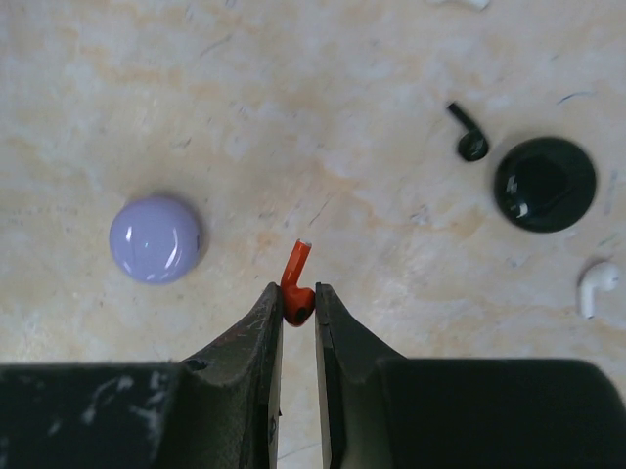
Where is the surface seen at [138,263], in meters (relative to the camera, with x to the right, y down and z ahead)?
(-0.094, 0.014, 0.207)

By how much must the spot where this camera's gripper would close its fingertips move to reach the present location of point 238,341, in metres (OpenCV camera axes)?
(-0.013, 0.004, -0.061)

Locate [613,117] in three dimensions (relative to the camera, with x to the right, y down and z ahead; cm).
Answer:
(15.7, -6.3, 19.8)

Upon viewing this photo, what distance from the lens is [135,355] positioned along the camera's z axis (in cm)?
23.8

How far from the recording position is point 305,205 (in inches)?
8.50

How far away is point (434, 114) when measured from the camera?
0.204 metres

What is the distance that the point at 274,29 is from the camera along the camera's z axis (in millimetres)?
202

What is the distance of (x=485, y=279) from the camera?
0.708 ft

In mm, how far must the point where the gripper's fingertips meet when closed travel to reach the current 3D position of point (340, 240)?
74

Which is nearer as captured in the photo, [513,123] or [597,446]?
[597,446]

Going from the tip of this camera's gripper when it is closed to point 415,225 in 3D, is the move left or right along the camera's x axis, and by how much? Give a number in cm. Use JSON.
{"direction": "right", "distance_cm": 6.1}

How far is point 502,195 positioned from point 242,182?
0.139m

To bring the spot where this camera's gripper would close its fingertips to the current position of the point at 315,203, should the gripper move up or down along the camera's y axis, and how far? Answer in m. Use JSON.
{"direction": "up", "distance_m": 0.039}

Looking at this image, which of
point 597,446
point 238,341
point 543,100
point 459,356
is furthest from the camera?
point 459,356

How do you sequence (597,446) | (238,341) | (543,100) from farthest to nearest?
1. (543,100)
2. (238,341)
3. (597,446)

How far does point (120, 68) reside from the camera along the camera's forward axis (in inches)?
8.28

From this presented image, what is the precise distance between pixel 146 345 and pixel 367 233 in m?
0.152

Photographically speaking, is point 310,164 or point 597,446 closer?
point 597,446

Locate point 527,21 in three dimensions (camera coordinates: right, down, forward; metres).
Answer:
(0.110, -0.110, 0.193)

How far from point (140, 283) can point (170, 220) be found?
0.053 meters

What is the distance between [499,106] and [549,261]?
90 mm

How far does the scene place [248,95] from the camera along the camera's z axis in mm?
208

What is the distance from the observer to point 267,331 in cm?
9.4

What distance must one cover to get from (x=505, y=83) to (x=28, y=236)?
0.286m

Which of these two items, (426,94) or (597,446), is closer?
(597,446)

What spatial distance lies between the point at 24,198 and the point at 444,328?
10.24 inches

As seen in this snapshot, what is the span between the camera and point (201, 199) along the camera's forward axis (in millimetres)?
219
